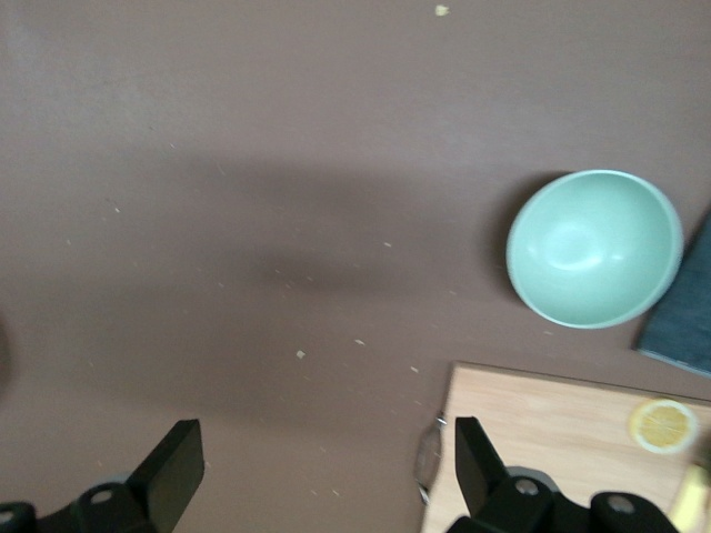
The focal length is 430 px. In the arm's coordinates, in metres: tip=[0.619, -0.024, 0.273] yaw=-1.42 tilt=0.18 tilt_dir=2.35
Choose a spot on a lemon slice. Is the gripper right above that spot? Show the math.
Lemon slice: at (662, 424)
Going straight down, the gripper lands at: (384, 266)
Offset right in the image ≈ 0.275 m
Offset up in the image ≈ -0.151 m
Image right, in the arm's axes = (cos(yaw), sin(yaw)) = (cos(-1.42), sin(-1.42)) = (0.150, -0.989)
Image up, in the arm's axes = (-sin(yaw), cos(yaw)) = (0.989, 0.150)
Move = offset right × image right + offset up × image up = 0.275 × (0.150, -0.989) + (-0.151) × (0.989, 0.150) = (-0.108, -0.295) m
New position = tip + move = (0.619, -0.024) + (-0.108, -0.295) = (0.511, -0.319) m
Distance to move = √((-0.108)² + (-0.295)²) = 0.314 m
Lined up (within 0.02 m)? 0.314 ≥ 0.02, so no
